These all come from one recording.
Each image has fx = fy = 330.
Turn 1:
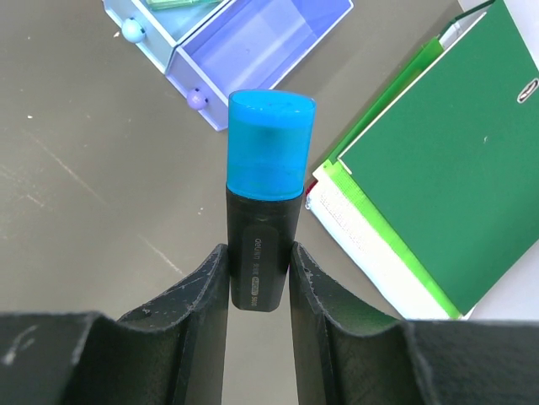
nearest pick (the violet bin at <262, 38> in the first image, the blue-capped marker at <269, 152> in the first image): The blue-capped marker
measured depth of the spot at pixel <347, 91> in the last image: 40.2 cm
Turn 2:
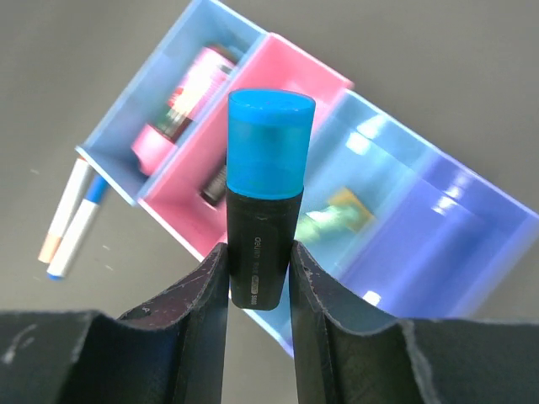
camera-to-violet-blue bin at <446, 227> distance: 27.2 cm
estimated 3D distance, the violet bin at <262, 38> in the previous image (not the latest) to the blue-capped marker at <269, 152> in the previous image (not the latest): 30.0 cm
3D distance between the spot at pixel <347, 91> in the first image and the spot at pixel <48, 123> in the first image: 32.0 cm
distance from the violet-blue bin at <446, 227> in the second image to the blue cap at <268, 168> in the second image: 22.5 cm
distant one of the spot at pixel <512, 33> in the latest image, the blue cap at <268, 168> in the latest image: The spot at pixel <512, 33> in the latest image
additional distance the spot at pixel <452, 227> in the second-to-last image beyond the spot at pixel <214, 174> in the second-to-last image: 9.4 cm
